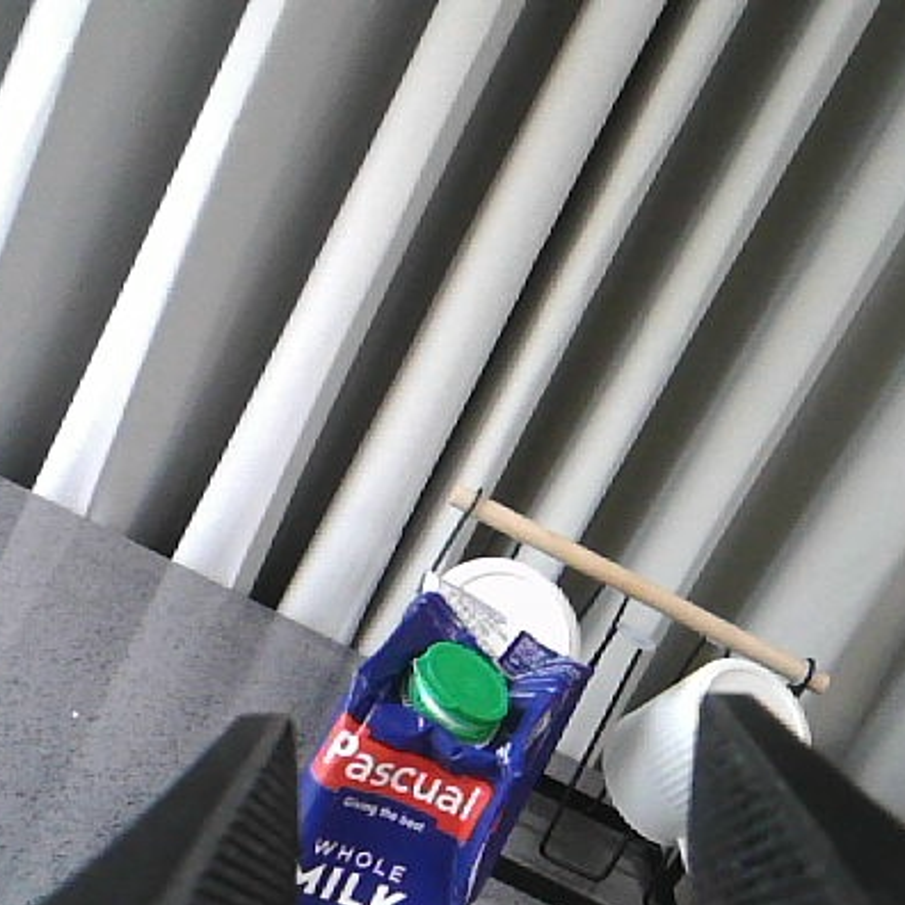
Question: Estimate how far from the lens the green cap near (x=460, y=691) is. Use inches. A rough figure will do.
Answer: 13

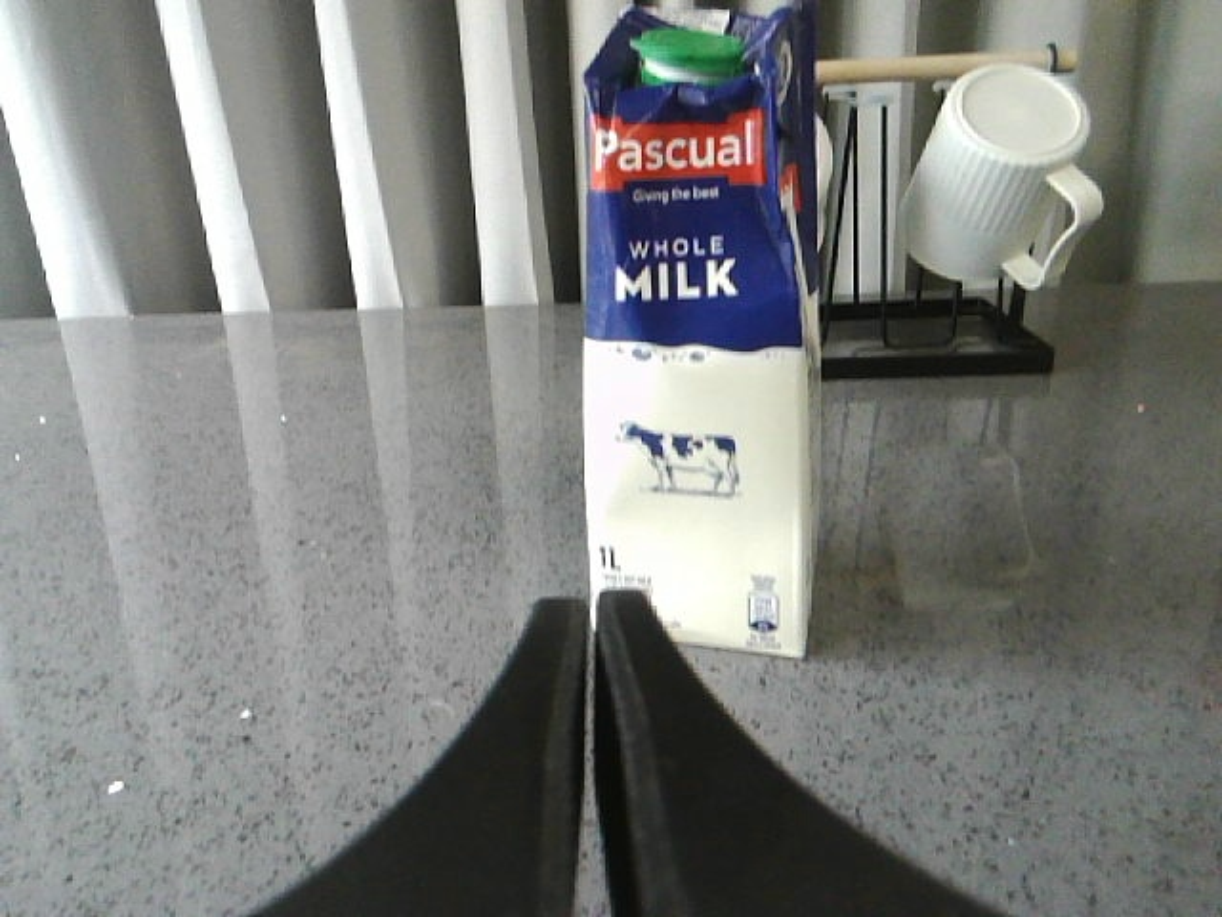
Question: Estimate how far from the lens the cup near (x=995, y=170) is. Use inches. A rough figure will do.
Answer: 20

